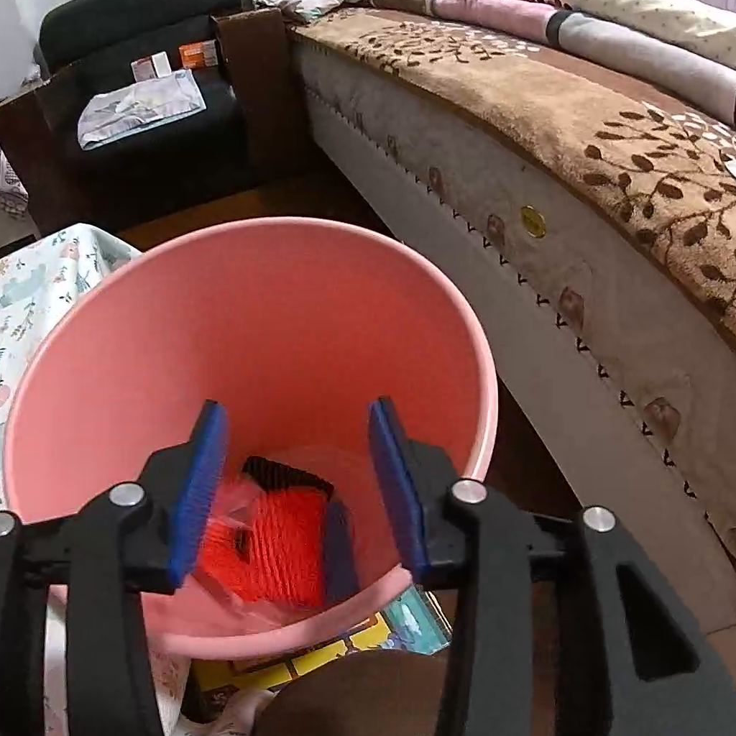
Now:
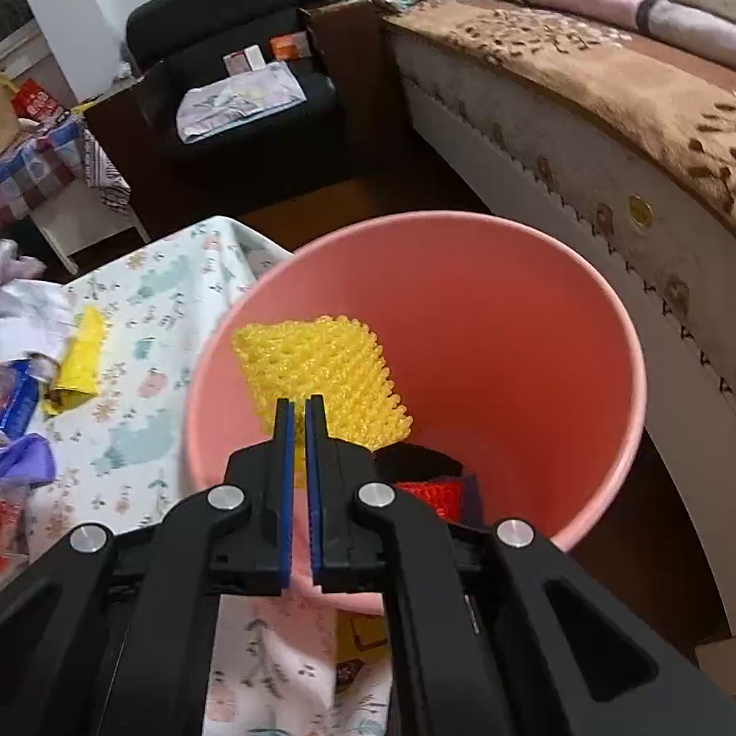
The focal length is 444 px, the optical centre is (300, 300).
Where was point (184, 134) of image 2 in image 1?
[83, 140]
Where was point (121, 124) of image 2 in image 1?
[22, 128]
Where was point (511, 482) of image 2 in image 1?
[377, 506]
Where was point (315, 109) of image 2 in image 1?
[215, 118]
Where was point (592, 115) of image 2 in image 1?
[484, 123]
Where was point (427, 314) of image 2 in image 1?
[273, 327]
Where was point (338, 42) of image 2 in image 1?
[244, 50]
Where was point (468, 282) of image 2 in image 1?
[314, 294]
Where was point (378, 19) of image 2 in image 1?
[286, 29]
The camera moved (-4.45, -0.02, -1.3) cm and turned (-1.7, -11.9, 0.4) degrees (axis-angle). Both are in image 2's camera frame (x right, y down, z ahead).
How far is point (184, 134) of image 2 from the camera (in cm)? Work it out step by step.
In image 1: (83, 140)
Lens distortion: too large to triangulate
Estimated depth ≈ 116.8 cm
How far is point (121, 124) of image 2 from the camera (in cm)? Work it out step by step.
In image 1: (22, 128)
Lens distortion: too large to triangulate
Estimated depth ≈ 114.6 cm
